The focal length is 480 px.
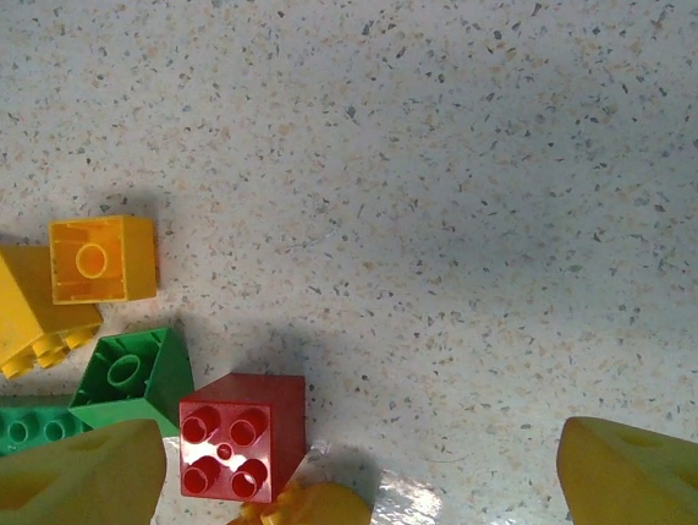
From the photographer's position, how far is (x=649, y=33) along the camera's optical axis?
0.530 feet

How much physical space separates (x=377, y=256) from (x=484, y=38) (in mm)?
88

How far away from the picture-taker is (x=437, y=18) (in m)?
0.174

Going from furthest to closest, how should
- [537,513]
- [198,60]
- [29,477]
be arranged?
[198,60], [537,513], [29,477]

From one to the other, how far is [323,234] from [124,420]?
0.325ft

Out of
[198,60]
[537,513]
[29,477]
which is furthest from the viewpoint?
[198,60]

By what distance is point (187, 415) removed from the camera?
0.150 m

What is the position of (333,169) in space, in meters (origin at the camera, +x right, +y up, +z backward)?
(-0.006, 0.035, -0.182)

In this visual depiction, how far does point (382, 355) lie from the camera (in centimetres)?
17.9

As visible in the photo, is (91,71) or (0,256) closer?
(0,256)

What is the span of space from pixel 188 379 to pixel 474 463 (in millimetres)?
114

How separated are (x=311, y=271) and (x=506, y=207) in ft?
0.248

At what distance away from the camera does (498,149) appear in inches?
6.73

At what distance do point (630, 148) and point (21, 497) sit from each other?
0.188m

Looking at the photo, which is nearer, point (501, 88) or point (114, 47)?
point (501, 88)

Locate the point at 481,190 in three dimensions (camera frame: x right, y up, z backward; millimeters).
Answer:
(48, 26, -172)

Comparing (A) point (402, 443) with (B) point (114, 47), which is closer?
(A) point (402, 443)

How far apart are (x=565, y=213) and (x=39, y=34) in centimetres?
22.7

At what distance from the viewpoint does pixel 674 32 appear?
160 millimetres

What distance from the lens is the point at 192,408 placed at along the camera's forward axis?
15.3 centimetres

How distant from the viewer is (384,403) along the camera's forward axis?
179 mm

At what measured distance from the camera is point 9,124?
8.19 inches

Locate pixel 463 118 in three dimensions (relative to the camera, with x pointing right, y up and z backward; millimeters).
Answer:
(42, 52, -173)
